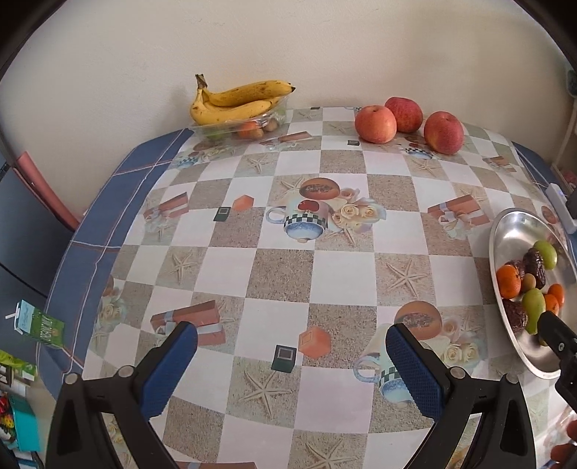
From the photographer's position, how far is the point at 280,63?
38.4cm

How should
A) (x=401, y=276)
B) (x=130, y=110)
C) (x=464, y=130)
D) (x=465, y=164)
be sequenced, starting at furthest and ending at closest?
1. (x=130, y=110)
2. (x=464, y=130)
3. (x=465, y=164)
4. (x=401, y=276)

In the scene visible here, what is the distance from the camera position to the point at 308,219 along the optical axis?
0.885ft

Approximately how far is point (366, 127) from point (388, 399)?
0.36 meters

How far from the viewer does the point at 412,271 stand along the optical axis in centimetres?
21.2

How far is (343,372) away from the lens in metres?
0.17

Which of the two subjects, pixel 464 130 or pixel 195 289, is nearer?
pixel 195 289

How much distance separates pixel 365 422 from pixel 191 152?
519mm

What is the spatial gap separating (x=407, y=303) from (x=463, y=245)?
0.11 meters

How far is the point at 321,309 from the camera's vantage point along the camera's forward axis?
8.09 inches

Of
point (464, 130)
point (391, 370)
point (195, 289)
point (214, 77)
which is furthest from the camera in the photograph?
point (214, 77)

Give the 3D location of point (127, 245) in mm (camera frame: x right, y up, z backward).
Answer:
(-264, -12, -304)

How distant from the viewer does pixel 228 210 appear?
0.984 feet

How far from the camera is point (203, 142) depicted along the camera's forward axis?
44.7 cm

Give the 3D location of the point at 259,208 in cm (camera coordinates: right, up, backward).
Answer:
(-3.8, 3.4, -29.2)

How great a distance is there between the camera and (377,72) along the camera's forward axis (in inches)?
14.26

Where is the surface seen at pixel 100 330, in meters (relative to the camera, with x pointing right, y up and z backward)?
(-0.275, -0.129, -0.221)

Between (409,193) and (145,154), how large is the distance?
613 mm

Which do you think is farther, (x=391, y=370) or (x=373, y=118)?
(x=373, y=118)

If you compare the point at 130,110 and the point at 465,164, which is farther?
the point at 130,110

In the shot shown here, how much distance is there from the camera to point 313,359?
178 millimetres

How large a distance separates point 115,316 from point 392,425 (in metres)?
0.35

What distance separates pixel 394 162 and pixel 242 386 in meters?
0.34
